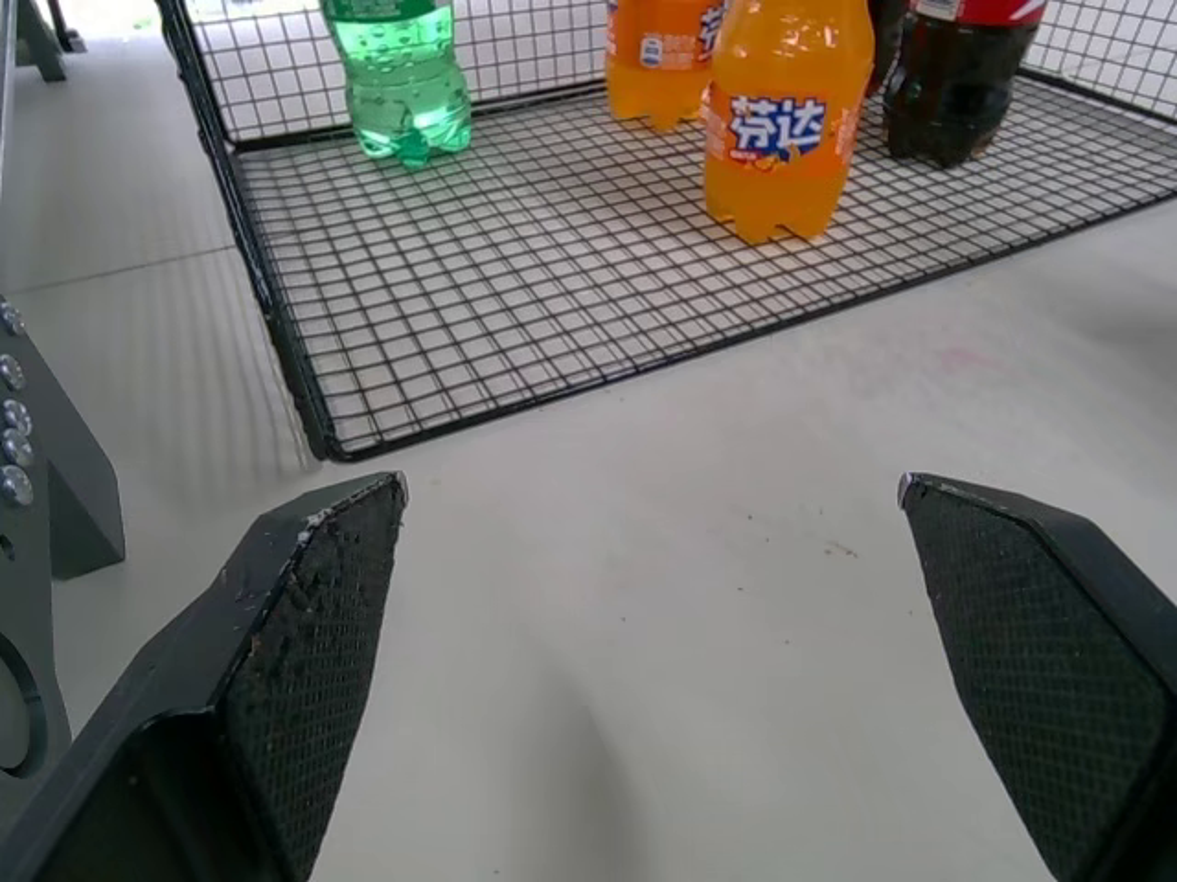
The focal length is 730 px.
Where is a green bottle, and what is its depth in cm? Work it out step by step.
Location: (407, 83)
Endpoints: (347, 88), (459, 66)
Size in pixels = √((459 - 347)² + (88 - 66)²) = 114 px
Actual size ≈ 5.6 cm
Distance from the camera = focal length × actual size / size in pixels = 730 × 5.6 / 114 = 35.9 cm
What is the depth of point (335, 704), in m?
0.075
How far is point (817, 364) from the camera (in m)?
0.258
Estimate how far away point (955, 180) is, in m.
0.363
